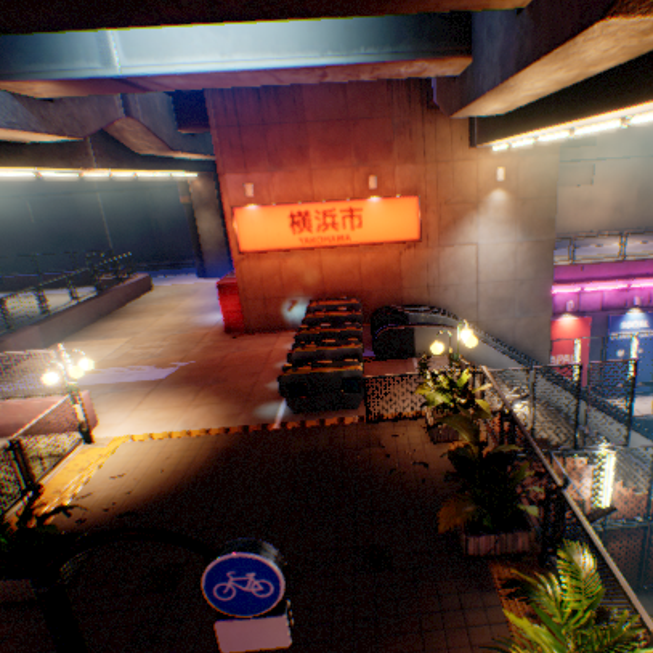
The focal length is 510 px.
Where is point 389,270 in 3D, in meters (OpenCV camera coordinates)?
(2.52, -2.11, 19.81)

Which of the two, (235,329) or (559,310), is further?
(559,310)

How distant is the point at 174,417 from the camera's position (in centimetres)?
1372

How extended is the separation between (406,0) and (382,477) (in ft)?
25.3

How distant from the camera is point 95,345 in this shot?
839 inches

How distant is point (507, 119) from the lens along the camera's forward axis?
13349mm

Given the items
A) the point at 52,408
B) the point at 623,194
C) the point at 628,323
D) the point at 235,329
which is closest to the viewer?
the point at 52,408

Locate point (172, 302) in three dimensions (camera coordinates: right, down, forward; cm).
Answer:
(-769, -111, 2813)

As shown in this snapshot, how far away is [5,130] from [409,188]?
11918 millimetres

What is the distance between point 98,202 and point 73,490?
3845 centimetres

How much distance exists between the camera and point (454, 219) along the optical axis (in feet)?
62.7

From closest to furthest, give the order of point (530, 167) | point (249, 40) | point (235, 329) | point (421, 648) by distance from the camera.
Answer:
point (421, 648) < point (249, 40) < point (530, 167) < point (235, 329)

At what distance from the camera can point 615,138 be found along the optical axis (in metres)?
40.5

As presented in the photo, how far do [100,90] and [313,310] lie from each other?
9483mm

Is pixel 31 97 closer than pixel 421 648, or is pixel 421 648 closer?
pixel 421 648

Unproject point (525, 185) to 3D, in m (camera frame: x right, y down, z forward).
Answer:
(7.43, -5.19, 18.60)

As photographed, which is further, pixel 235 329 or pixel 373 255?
pixel 235 329

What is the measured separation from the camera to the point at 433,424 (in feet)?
33.5

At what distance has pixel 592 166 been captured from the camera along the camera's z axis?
41368 mm

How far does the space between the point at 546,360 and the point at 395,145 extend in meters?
10.4

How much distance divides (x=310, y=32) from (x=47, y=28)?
194 inches

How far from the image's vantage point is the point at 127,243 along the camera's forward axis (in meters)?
46.7

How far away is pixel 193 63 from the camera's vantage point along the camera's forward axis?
446 inches
